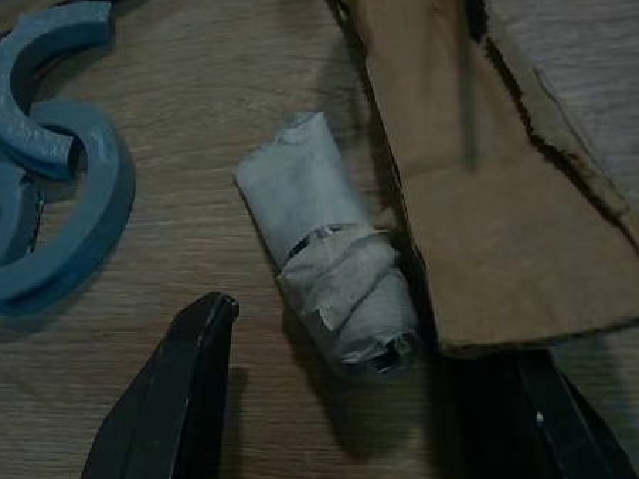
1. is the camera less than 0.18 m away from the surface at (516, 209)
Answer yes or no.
yes
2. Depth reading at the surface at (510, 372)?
Somewhere near 0.077 m.
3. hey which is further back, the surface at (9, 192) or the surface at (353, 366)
The surface at (9, 192) is deeper.
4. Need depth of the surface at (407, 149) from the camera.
About 0.109 m.
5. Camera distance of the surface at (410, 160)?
The surface at (410, 160) sits about 0.106 m away.
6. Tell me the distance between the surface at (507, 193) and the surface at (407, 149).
0.022 m
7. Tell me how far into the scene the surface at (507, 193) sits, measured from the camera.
Around 0.095 m.
